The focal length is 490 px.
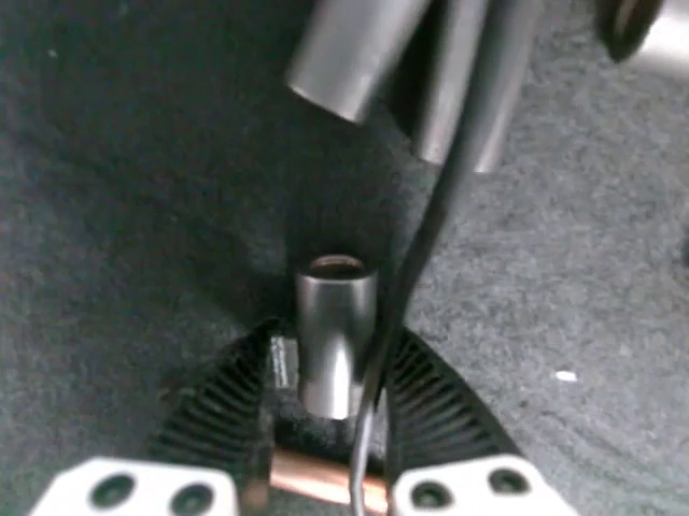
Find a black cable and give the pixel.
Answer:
(431, 214)

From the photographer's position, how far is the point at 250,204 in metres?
0.130

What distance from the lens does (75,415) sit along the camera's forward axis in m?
0.155

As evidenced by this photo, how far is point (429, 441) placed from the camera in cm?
8.9

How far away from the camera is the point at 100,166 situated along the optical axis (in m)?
0.128

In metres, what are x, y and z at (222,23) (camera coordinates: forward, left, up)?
(0.116, 0.028, 0.054)

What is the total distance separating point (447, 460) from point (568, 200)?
7.6cm

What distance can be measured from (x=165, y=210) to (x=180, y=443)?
0.068 m

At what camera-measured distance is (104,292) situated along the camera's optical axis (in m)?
0.141

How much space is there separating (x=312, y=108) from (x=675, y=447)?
0.491ft

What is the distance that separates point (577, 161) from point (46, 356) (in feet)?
0.524

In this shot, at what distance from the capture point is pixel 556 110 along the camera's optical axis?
0.119m

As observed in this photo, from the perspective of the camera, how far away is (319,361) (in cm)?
11.7

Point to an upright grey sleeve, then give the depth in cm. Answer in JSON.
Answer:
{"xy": [335, 318], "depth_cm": 11.3}

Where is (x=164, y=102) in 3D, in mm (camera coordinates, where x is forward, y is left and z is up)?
(122, 44, 37)

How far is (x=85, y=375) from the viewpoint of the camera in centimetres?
15.0
